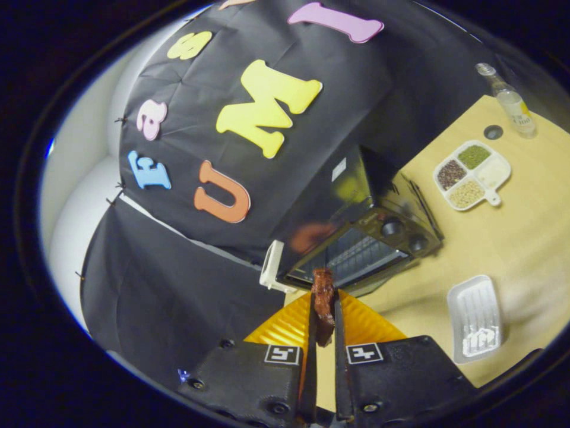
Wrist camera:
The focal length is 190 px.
> Find out if pixel column 250, row 147 is farther than 100 cm from the camera
Write 1 for yes and 0 for no.
0
> Find the depth of the black toaster oven at column 365, row 229. Give it in cm. Round it.
That's 25 cm.
> Range to pixel column 481, row 167? Give it in cm. Round it.
The depth is 21 cm.
> Pixel column 358, row 309 and pixel column 336, row 110: which is further from the camera?
That would be pixel column 336, row 110.
